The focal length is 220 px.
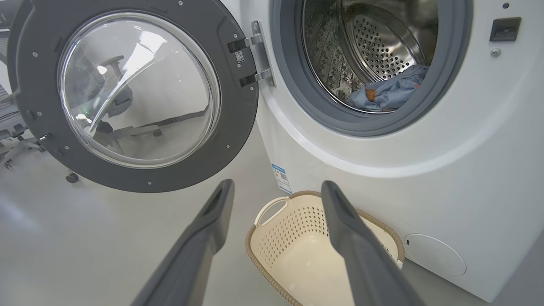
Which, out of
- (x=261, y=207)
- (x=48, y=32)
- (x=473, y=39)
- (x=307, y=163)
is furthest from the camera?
(x=261, y=207)

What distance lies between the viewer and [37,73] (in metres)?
0.357

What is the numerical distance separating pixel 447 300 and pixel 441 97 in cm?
34.5

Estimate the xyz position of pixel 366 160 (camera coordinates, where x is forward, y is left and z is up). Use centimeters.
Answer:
(41.2, -17.7, -1.4)

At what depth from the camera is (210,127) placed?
482mm

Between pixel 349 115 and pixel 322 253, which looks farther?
pixel 322 253

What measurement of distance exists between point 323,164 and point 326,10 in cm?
37.2

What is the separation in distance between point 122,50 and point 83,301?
2.166ft

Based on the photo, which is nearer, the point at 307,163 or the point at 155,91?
the point at 155,91

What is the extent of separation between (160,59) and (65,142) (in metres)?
0.252

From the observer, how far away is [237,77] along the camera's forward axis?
465 mm

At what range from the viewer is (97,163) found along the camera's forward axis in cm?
45.1

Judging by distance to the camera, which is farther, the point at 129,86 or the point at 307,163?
the point at 307,163

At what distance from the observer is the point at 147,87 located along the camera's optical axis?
0.397 m

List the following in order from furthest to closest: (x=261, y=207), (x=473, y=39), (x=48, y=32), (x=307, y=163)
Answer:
1. (x=261, y=207)
2. (x=307, y=163)
3. (x=48, y=32)
4. (x=473, y=39)

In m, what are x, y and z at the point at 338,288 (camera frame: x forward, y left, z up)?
(0.464, -0.139, -0.284)

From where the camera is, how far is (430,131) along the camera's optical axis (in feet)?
0.972

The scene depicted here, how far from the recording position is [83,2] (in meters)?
0.337

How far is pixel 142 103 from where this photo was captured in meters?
0.404

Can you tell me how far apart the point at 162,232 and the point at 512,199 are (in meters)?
0.832

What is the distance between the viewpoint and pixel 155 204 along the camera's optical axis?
2.887ft

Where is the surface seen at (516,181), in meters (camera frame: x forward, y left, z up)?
(0.231, -0.266, -0.031)

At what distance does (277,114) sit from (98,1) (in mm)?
386
